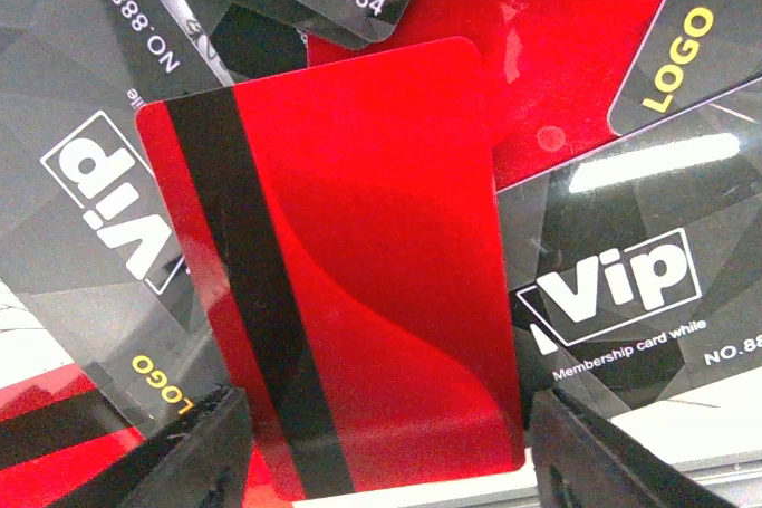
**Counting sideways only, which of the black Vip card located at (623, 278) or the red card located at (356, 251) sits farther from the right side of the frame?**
The red card.

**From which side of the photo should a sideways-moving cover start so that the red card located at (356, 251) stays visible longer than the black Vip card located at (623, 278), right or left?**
Right.

